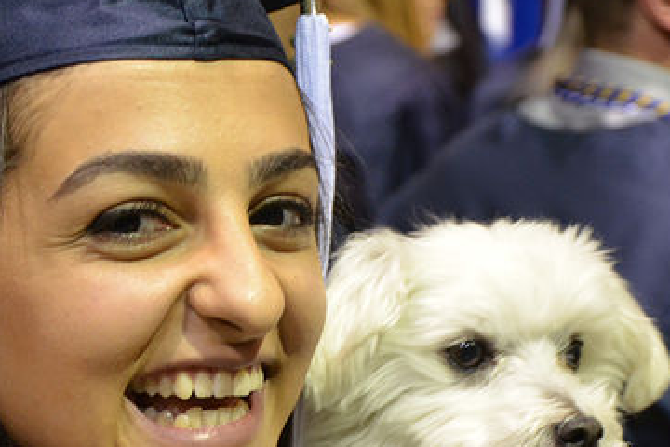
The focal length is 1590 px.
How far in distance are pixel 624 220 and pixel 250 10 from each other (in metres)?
1.43

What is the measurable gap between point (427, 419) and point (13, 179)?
1.78 feet

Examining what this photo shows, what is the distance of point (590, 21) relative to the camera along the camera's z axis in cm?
314

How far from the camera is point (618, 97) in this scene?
9.47ft

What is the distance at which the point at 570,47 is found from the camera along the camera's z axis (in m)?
3.25

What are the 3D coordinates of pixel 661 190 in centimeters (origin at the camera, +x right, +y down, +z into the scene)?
(53, -5, 259)

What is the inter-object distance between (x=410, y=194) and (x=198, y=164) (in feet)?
5.71

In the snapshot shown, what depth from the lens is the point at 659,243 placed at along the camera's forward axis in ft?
8.37

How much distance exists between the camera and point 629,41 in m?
3.07

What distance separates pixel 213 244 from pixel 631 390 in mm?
709

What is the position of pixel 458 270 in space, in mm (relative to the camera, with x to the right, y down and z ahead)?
(124, 47, 1589)

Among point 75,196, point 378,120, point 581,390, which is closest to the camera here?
point 75,196

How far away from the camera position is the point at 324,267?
135cm

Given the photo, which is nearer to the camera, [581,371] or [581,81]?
[581,371]

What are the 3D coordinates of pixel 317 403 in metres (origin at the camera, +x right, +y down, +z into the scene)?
(-0.02, 0.17, 1.54)

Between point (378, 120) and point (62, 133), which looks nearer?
point (62, 133)

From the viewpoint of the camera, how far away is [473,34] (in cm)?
570

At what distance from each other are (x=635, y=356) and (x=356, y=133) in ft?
8.72

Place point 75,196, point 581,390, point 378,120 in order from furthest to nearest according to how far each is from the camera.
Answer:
point 378,120
point 581,390
point 75,196

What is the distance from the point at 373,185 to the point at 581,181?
1678mm

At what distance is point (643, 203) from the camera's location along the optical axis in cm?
258

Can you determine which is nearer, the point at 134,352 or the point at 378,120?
the point at 134,352

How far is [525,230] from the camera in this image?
63.4 inches
